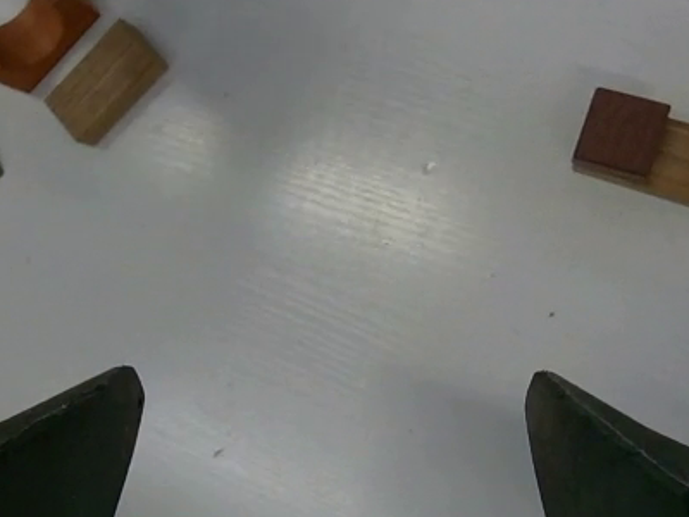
The arm must reach the dark brown cube at 626,124, starting from the tan rectangle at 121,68; which direction across the image is that, left or right?

right

After a 180-degree roll of the camera about its lens axis, is the dark brown cube at 626,124 pictured to the left or right of the tan rectangle?

left

